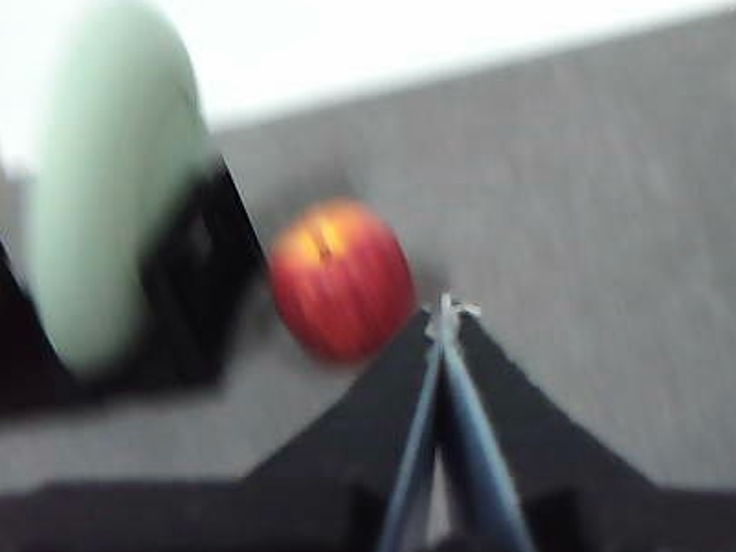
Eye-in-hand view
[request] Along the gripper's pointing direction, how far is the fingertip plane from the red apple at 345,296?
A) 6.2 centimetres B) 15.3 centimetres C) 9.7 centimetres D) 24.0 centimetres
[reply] D)
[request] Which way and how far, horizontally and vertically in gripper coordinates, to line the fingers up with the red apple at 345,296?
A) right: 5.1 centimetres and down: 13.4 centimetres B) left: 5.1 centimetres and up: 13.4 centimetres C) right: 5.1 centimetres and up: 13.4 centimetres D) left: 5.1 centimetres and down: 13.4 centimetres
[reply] D)
